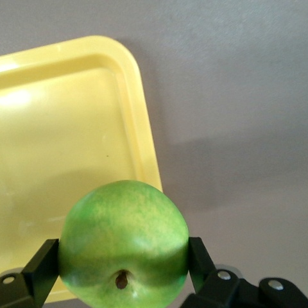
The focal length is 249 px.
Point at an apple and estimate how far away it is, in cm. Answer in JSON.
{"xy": [124, 242], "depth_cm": 12.4}
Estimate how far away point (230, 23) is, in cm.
22.5
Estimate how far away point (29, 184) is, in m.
0.268
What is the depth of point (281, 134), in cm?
25.6
